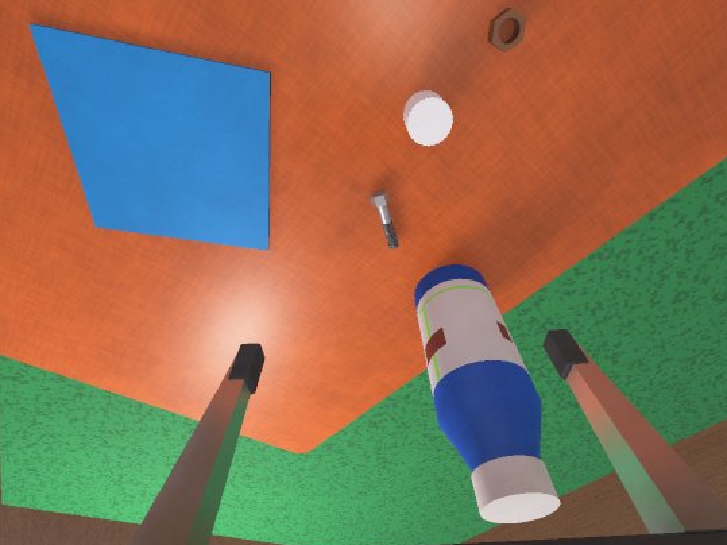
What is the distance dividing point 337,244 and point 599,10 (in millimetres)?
162

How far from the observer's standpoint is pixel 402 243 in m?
0.206

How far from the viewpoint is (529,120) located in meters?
0.164

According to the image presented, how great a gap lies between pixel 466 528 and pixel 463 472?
0.189m

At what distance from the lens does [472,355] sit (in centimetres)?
15.9

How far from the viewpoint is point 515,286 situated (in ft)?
0.745

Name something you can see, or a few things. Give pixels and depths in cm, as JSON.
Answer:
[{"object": "cap", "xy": [428, 118], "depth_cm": 14.7}, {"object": "nut", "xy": [515, 35], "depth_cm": 13.9}, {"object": "tile", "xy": [163, 138], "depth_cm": 16.7}, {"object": "bolt", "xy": [385, 215], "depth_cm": 18.6}, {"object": "bottle", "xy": [483, 395], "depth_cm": 14.5}]

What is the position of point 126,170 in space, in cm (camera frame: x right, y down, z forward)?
(-11.9, -5.2, 17.7)

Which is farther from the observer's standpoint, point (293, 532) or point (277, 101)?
point (293, 532)

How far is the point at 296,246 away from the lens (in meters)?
0.207

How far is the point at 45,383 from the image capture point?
0.286m

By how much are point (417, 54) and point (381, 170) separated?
0.054m

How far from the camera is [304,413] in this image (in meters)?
0.316

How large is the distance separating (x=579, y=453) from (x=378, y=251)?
13.99 inches

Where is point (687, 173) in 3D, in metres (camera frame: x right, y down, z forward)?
(0.177, -0.054, 0.180)

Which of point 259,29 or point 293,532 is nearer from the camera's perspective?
point 259,29

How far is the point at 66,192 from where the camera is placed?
0.186m
